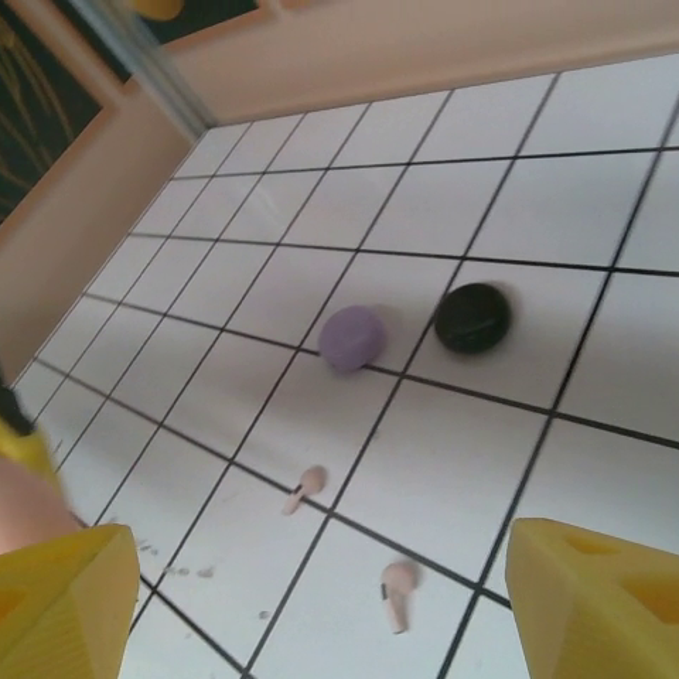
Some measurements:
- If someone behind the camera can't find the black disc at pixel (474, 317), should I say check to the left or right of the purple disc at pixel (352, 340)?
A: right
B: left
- A
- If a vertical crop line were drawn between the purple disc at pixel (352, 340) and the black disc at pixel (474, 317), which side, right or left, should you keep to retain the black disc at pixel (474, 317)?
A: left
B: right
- B
